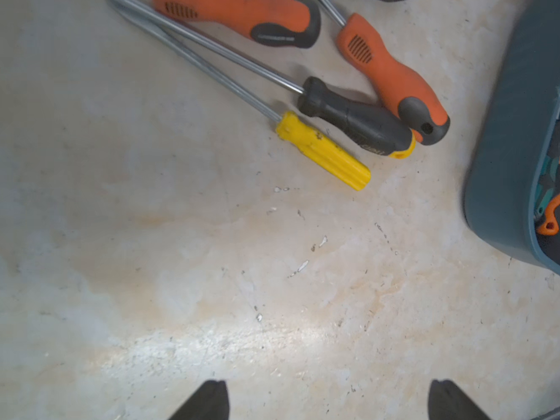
Gripper stays still; the big orange screwdriver @ (407,95) moves. Left or right in the image to align?
a. right
b. left
-> b
The black-handled screwdriver @ (368,123) doesn't move. Which way, right or left, does the teal storage box @ (551,65) need to travel in the image to reach it?
a. right
b. left
-> b
The big orange screwdriver @ (407,95) stays where it is. Does the yellow screwdriver @ (312,142) need to be moved left or right to reach it?
a. right
b. left
-> a
